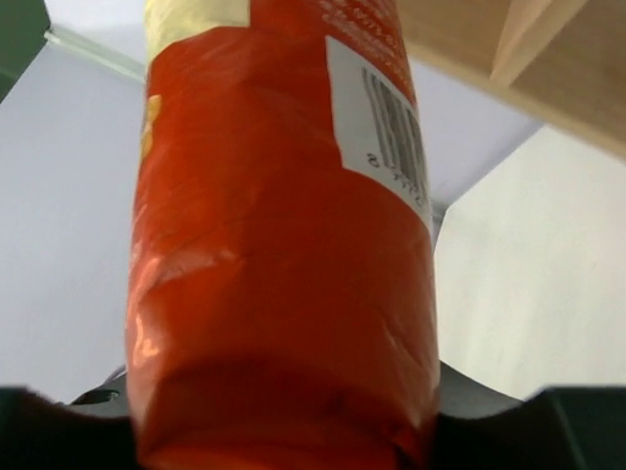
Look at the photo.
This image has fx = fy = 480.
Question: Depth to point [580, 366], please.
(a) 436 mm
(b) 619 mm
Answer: a

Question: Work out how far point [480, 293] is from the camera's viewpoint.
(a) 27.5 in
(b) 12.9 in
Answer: a

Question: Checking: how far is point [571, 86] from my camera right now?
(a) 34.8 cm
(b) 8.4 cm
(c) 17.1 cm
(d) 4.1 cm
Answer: a

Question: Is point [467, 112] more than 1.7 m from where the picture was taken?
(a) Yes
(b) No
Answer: b

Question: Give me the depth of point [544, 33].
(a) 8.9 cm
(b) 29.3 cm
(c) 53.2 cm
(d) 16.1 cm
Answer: b

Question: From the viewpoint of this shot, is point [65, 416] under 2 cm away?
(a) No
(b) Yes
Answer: a

